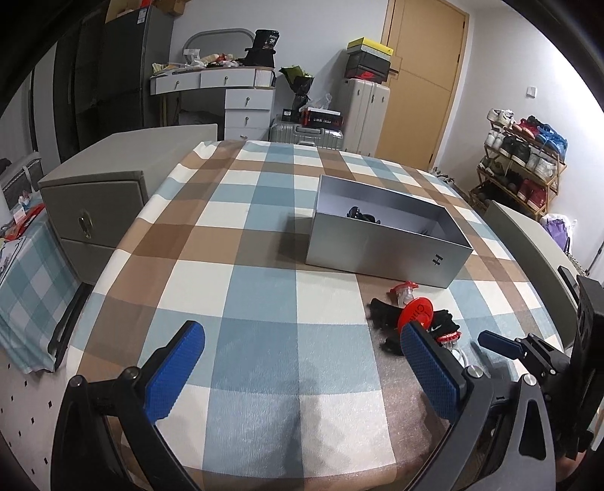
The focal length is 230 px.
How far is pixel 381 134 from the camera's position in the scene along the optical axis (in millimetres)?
1958

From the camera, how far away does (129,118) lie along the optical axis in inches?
46.73

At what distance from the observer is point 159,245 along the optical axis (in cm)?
23.1

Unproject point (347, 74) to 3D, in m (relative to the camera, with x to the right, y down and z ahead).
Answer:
(0.364, -1.481, 1.415)

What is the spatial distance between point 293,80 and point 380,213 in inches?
68.19

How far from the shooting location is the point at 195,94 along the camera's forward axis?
149.9 centimetres

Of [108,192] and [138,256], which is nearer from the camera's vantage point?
[138,256]

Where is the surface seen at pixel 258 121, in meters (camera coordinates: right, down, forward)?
(-0.313, -0.979, 1.436)

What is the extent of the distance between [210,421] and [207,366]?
42 millimetres

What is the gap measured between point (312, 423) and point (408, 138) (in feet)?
8.229

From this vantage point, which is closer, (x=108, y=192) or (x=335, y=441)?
(x=335, y=441)

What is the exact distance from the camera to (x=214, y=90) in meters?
1.495

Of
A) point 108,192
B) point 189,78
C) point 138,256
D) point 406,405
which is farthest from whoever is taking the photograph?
point 189,78

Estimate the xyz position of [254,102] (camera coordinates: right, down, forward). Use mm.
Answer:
(-337, -1086, 1331)

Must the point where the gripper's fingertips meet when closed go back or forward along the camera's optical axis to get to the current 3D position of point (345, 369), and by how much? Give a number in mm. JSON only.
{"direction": "forward", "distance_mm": 33}

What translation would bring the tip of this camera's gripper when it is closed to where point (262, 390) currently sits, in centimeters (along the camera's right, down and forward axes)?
(-2.8, 5.7, 1.2)

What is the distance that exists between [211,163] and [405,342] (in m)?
0.462

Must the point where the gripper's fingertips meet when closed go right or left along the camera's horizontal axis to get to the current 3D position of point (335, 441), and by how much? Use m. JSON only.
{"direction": "right", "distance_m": 0.022}

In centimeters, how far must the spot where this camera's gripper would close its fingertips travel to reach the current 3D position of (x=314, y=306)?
7.7

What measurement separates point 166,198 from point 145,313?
210mm

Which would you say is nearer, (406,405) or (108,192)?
(406,405)

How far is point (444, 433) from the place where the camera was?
0.394 feet

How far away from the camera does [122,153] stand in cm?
34.4

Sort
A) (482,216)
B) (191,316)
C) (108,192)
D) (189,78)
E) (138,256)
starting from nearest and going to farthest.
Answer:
(191,316) → (138,256) → (108,192) → (189,78) → (482,216)

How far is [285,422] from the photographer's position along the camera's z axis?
0.127 meters

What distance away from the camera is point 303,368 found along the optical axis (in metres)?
0.160

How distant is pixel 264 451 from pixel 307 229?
24.6 centimetres
